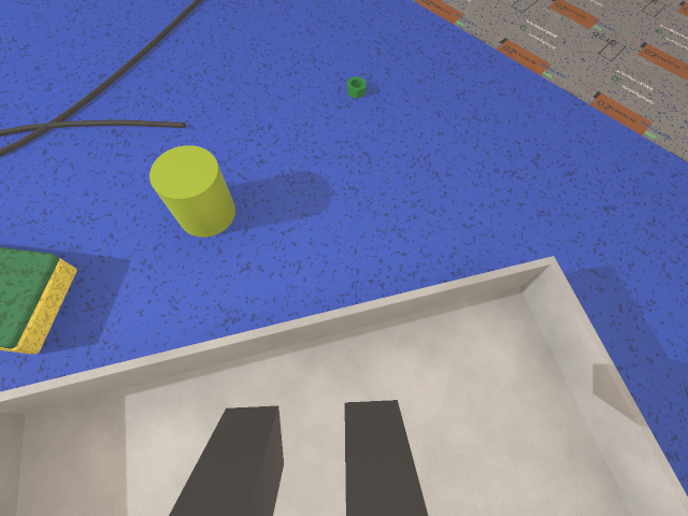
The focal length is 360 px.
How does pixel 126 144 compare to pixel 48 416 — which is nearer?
pixel 48 416

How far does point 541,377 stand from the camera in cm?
22.4

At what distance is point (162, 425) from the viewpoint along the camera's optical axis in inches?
8.01

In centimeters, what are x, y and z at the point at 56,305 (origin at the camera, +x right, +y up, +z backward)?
(-18.0, -3.0, -22.7)

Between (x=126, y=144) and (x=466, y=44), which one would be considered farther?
(x=466, y=44)

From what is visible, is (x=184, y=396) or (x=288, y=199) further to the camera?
(x=288, y=199)

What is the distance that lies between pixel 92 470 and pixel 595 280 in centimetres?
33.2

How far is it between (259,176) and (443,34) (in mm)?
245

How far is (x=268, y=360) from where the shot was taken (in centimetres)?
22.1

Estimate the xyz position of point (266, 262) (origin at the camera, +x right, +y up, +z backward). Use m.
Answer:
(-0.054, -0.003, -0.251)

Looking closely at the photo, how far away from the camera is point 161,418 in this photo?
20.5 centimetres

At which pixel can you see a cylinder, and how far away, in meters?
(194, 190), 0.217 meters

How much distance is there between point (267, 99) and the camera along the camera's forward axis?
316mm

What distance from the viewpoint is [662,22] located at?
141.6 cm

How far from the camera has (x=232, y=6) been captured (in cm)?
36.8

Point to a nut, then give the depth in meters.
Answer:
(357, 84), 0.324 meters

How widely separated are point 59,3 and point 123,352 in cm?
36.8

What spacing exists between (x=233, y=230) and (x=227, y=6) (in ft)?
0.857

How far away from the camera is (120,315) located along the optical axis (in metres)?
0.231
